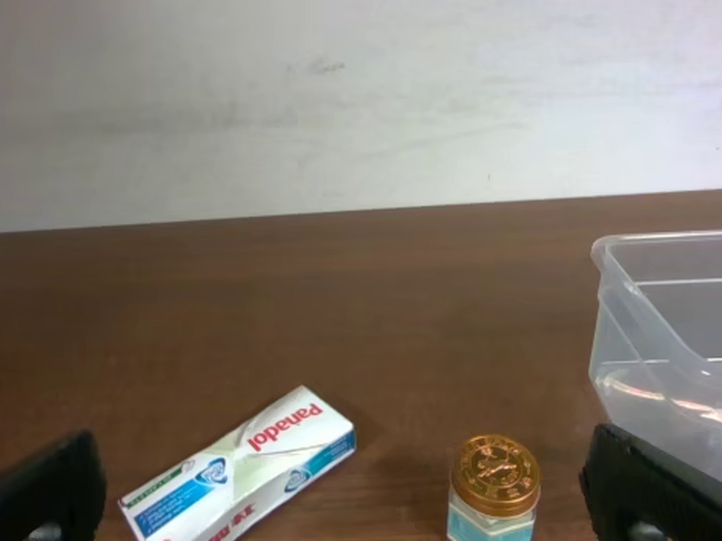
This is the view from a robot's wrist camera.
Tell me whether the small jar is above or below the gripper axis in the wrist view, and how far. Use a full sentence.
The TCP, moving up or down in the tool frame to center on the small jar, needs to go 108mm down.
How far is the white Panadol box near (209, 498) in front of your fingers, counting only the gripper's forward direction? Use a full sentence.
The approach depth from the fingertips to the white Panadol box is about 103mm.
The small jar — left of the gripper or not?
Nope
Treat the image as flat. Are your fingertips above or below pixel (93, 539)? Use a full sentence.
In the image, the fingertips are above pixel (93, 539).
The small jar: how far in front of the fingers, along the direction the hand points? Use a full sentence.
In the pointing direction, the distance still to close between the jaws and the small jar is 91mm.
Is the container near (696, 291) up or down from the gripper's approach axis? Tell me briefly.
Go down.
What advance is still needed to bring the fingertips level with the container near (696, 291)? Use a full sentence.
The gripper's remaining advance to be level with the container near (696, 291) is 214mm.
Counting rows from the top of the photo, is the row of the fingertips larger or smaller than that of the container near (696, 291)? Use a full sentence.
The row number is larger for the fingertips.
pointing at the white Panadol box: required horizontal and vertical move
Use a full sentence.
Lining up the fingers on the white Panadol box means moving them 69mm to the left and 135mm down.
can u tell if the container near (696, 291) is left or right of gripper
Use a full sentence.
With the gripper as reference, the container near (696, 291) sits to the right.
